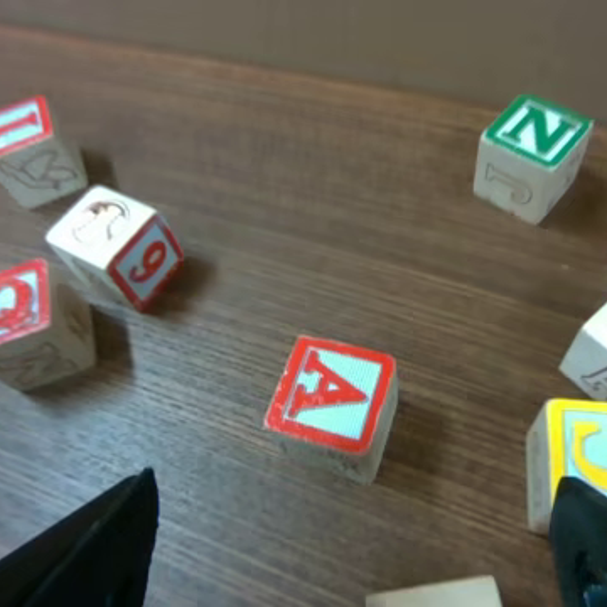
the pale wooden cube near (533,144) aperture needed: 3.8 centimeters
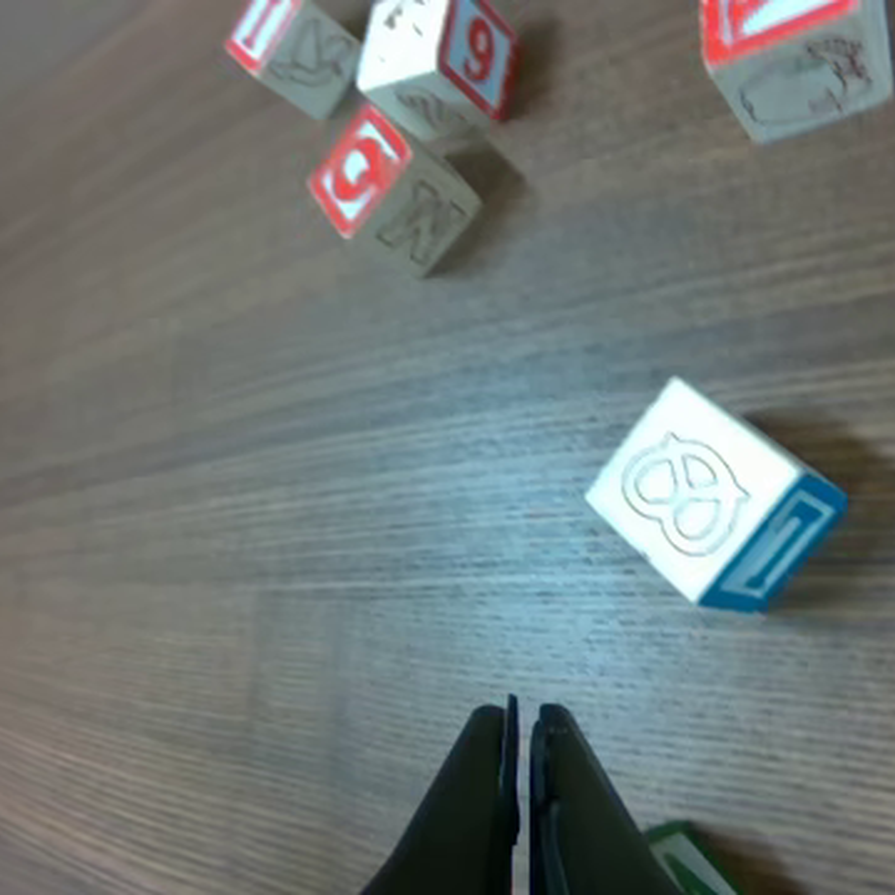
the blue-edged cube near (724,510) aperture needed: 4.1 centimeters
